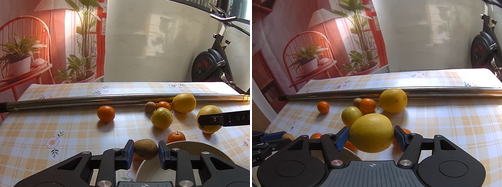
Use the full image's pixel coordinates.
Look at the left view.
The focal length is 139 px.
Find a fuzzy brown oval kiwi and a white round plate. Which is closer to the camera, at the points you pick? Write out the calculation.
Fuzzy brown oval kiwi: at (146, 148), depth ~ 13.8 cm
White round plate: at (213, 148), depth ~ 23.9 cm
Depths: 13.8 < 23.9
Closer: fuzzy brown oval kiwi
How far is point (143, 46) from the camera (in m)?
1.322
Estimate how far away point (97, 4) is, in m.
0.758
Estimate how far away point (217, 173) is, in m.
0.065
